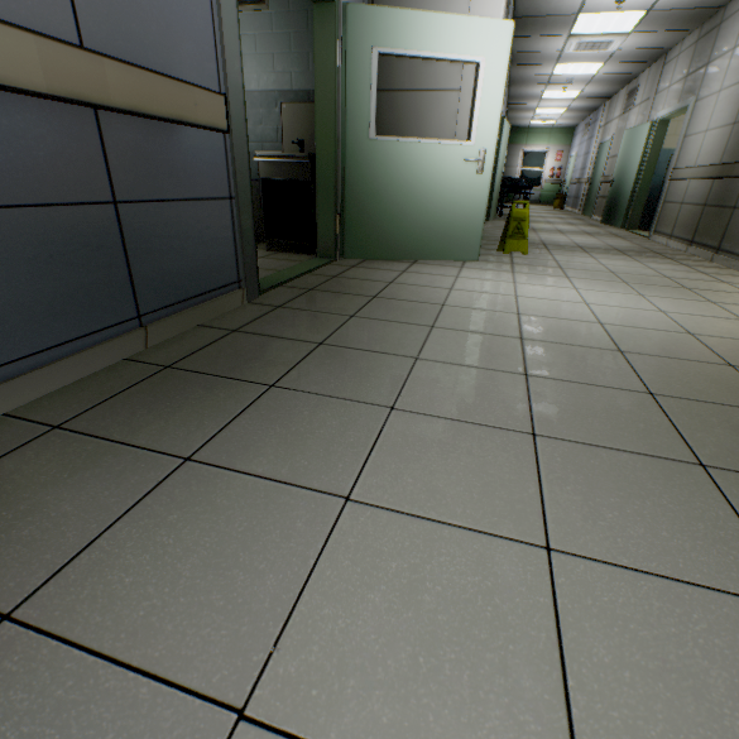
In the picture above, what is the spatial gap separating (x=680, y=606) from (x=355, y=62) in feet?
13.4

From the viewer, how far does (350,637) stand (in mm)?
748

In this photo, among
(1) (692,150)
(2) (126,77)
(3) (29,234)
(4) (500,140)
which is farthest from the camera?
(4) (500,140)

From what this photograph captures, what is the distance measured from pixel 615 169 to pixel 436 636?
38.1 feet

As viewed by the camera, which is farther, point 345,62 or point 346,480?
point 345,62

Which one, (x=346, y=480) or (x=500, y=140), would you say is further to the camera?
(x=500, y=140)

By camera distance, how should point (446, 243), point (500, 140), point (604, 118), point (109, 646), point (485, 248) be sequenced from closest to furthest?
point (109, 646)
point (446, 243)
point (485, 248)
point (500, 140)
point (604, 118)

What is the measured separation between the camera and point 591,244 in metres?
6.30

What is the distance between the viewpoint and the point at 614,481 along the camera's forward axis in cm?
117

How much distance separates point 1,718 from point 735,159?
7.42 meters

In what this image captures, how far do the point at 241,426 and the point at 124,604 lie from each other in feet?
2.08

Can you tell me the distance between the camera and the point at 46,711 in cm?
63

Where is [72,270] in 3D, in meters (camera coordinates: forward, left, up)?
(1.55, 1.13, 0.38)

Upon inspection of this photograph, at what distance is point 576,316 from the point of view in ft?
8.83

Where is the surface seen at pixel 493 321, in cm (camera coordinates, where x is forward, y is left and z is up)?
(252, -77, 30)

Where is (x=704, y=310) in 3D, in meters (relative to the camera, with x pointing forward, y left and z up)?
(2.97, -2.47, 0.44)

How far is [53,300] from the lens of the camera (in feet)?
4.91

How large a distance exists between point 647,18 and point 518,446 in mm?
8723

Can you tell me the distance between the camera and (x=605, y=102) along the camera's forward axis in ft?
41.8

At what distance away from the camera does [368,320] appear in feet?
8.02

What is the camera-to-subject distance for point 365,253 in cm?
410

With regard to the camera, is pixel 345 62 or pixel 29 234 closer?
pixel 29 234

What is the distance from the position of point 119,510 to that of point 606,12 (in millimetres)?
9023
